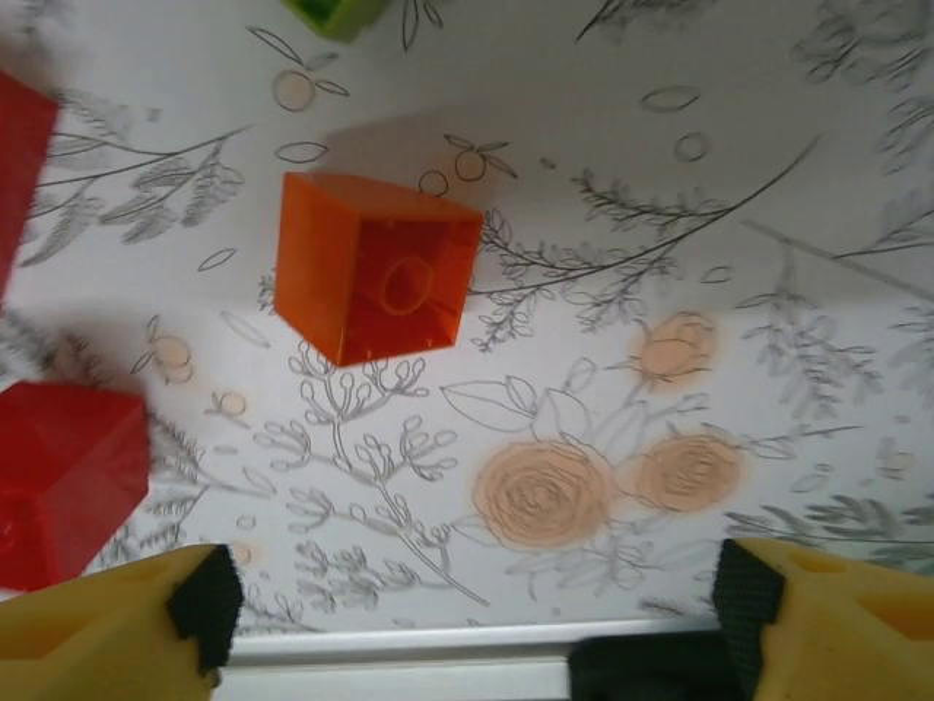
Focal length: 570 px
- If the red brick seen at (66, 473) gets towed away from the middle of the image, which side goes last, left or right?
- right
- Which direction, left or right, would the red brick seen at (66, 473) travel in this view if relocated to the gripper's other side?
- right
